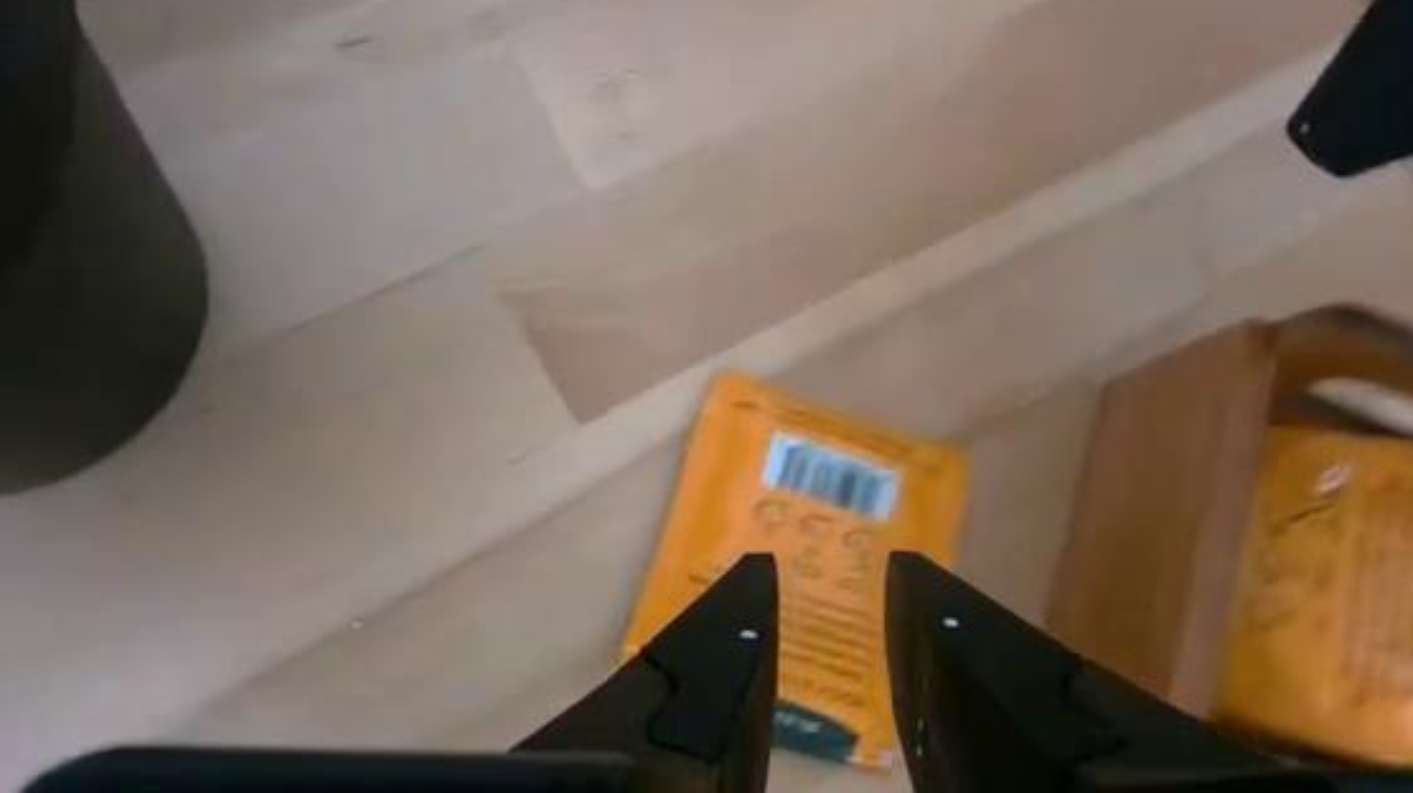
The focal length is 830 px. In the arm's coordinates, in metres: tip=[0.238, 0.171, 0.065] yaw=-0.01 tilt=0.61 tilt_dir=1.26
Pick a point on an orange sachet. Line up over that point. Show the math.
Orange sachet: at (804, 555)
Where the gripper would land: (715, 613)
Gap right in the image: about 0.019 m
Gap up in the image: about 0.012 m
Image right, in the arm's axes = (cos(yaw), sin(yaw)) = (cos(-0.01), sin(-0.01)) = (1.000, -0.010)
Image up, in the arm's axes = (-sin(yaw), cos(yaw)) = (0.010, 1.000)
Move = gap right * image right + gap up * image up = 0.019 * (1.000, -0.010) + 0.012 * (0.010, 1.000) = (0.019, 0.012) m
New position = tip + move = (0.238, 0.171) + (0.019, 0.012) = (0.257, 0.183) m
Length of the move = sqrt(0.019^2 + 0.012^2) = 0.022 m
Lined up before moving (within 0.02 m)? 0.022 >= 0.02, so no
